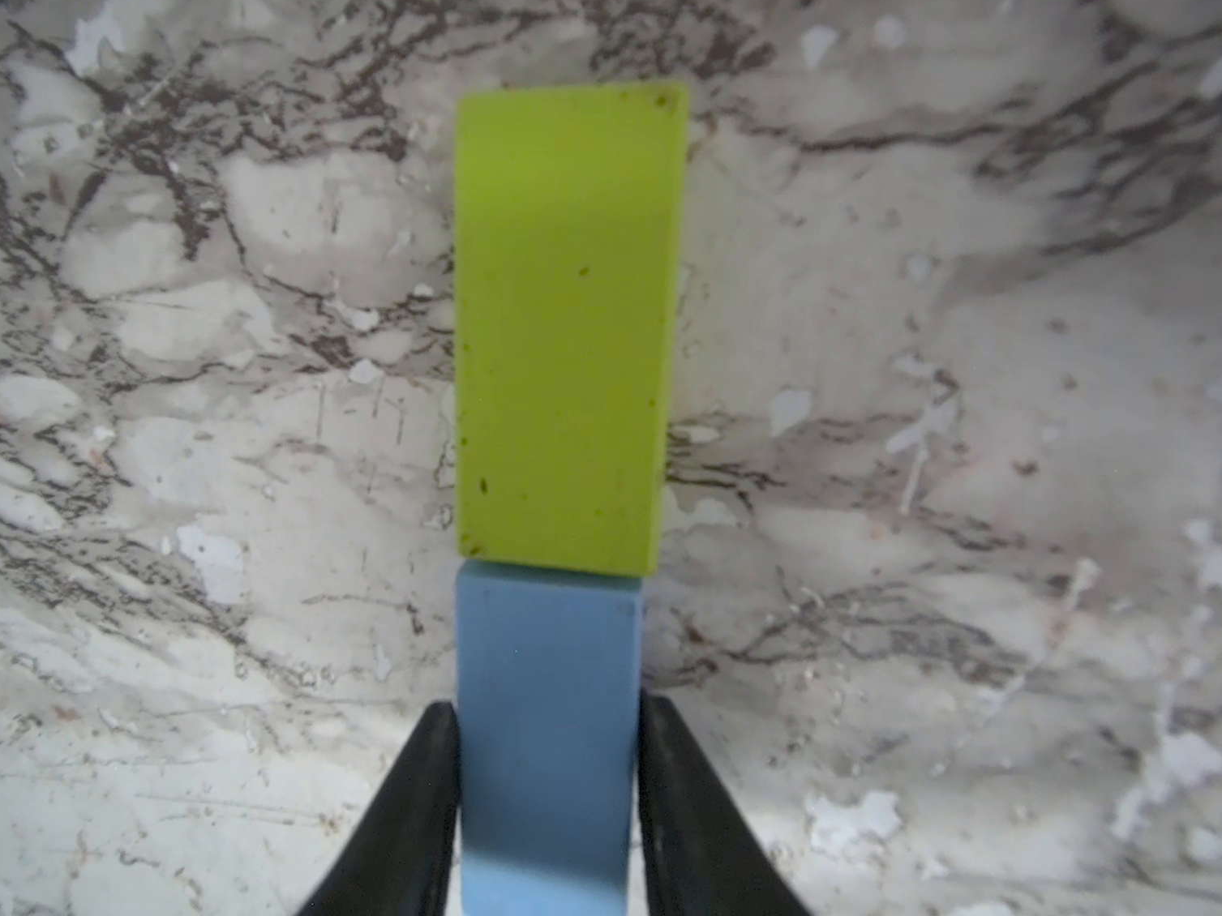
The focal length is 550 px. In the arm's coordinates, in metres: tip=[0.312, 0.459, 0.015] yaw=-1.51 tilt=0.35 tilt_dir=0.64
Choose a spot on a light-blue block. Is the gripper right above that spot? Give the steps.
Light-blue block: pixel (547, 627)
Where the gripper would land: (536, 736)
Offset right in the picture ≈ 0.005 m
Offset up in the picture ≈ 0.027 m
Picture right, in the arm's axes = (cos(yaw), sin(yaw)) = (cos(-1.51), sin(-1.51)) = (0.061, -0.998)
Picture up, in the arm's axes = (-sin(yaw), cos(yaw)) = (0.998, 0.061)
Move = offset right × picture right + offset up × picture up = 0.005 × (0.061, -0.998) + 0.027 × (0.998, 0.061) = (0.027, -0.003) m
Goal = tip + move = (0.312, 0.459) + (0.027, -0.003) = (0.339, 0.456) m
Distance to move = √(0.027² + (-0.003)²) = 0.027 m
Lined up (within 0.02 m)? 0.027 ≥ 0.02, so no
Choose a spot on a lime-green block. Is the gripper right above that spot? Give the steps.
Lime-green block: pixel (553, 198)
Where the gripper would land: (536, 736)
Offset right in the picture ≈ 0.004 m
Offset up in the picture ≈ 0.082 m
Picture right, in the arm's axes = (cos(yaw), sin(yaw)) = (cos(-1.51), sin(-1.51)) = (0.061, -0.998)
Picture up, in the arm's axes = (-sin(yaw), cos(yaw)) = (0.998, 0.061)
Move = offset right × picture right + offset up × picture up = 0.004 × (0.061, -0.998) + 0.082 × (0.998, 0.061) = (0.082, 0.001) m
Goal = tip + move = (0.312, 0.459) + (0.082, 0.001) = (0.394, 0.460) m
Distance to move = √(0.082² + 0.001²) = 0.082 m
Lined up (within 0.02 m)? 0.082 ≥ 0.02, so no
